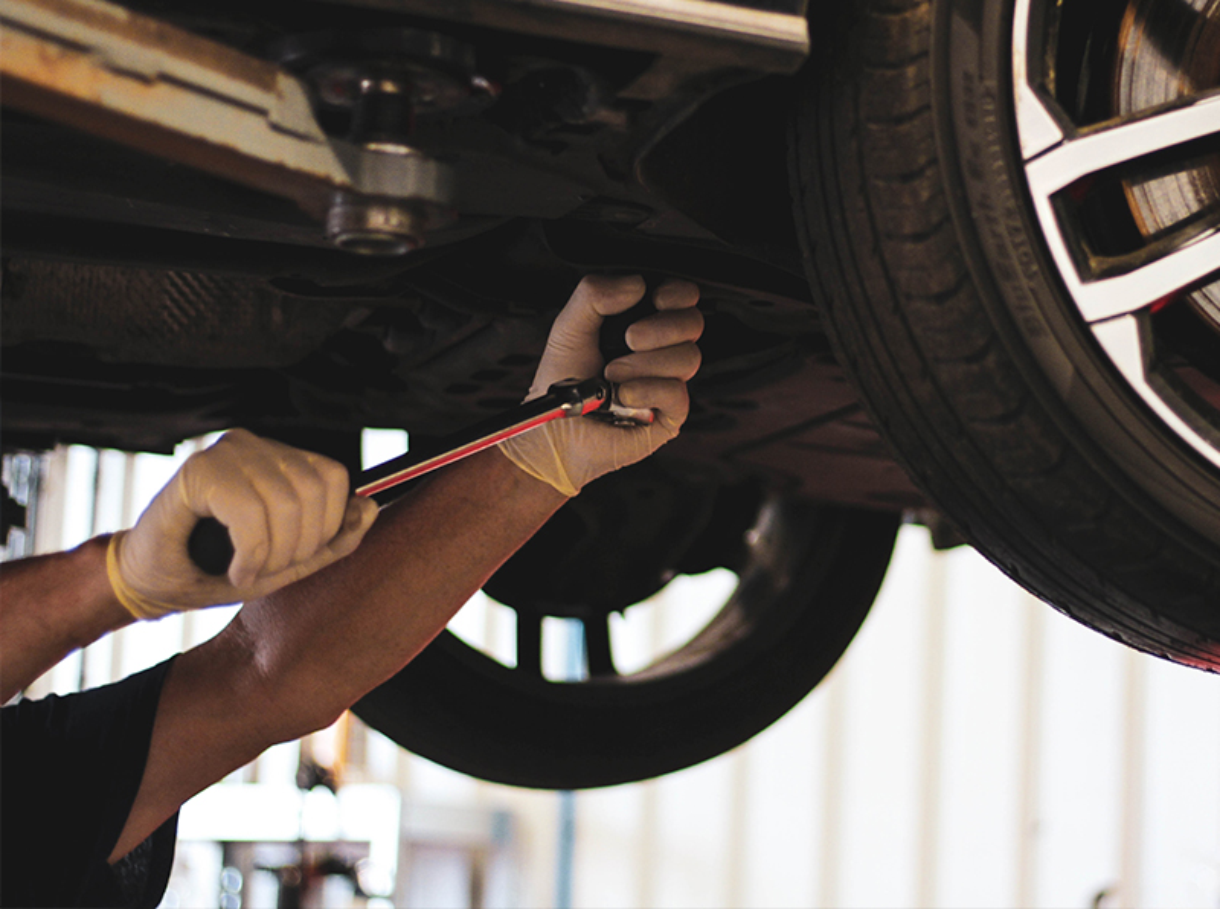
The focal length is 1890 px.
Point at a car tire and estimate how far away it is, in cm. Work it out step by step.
Position in the image: (667, 693)
Endpoints: (415, 752), (886, 565)
Size in pixels = √((886 - 415)² + (752 - 565)²) = 507 px
Real size ≈ 54.6 cm
Distance = focal length × real size / size in pixels = 1890 × 54.6 / 507 = 203.5 cm
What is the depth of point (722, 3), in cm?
109.0
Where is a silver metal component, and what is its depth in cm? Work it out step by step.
Position in the image: (374, 226)
Endpoints: (327, 218), (423, 232)
Size in pixels = √((423 - 327)² + (232 - 218)²) = 97 px
Real size ≈ 5.7 cm
Distance = focal length × real size / size in pixels = 1890 × 5.7 / 97 = 111.1 cm
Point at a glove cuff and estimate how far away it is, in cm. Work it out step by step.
Position in the image: (125, 589)
Endpoints: (107, 546), (151, 618)
Size in pixels = √((151 - 107)² + (618 - 546)²) = 84 px
Real size ≈ 6.7 cm
Distance = focal length × real size / size in pixels = 1890 × 6.7 / 84 = 150.8 cm
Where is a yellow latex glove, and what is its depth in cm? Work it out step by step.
Position in the image: (256, 516)
Endpoints: (107, 574), (345, 485)
Size in pixels = √((345 - 107)² + (574 - 485)²) = 254 px
Real size ≈ 19.3 cm
Distance = focal length × real size / size in pixels = 1890 × 19.3 / 254 = 143.6 cm
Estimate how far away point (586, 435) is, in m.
1.539
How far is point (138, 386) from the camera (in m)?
1.762
